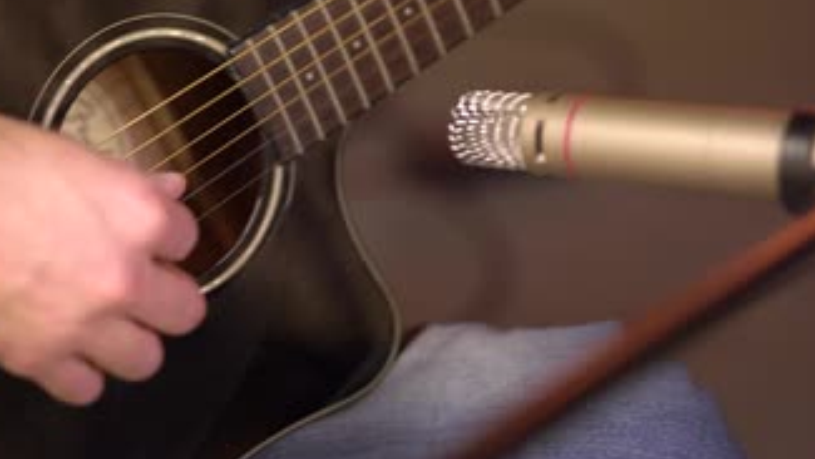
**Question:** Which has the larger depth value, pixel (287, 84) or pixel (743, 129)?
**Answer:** pixel (287, 84)

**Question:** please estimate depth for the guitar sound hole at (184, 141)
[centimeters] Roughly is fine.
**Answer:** 98

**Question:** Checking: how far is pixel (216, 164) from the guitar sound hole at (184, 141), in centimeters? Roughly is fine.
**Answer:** 2

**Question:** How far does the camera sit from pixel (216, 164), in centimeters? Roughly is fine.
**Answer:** 99

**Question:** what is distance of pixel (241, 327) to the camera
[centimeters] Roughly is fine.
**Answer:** 99

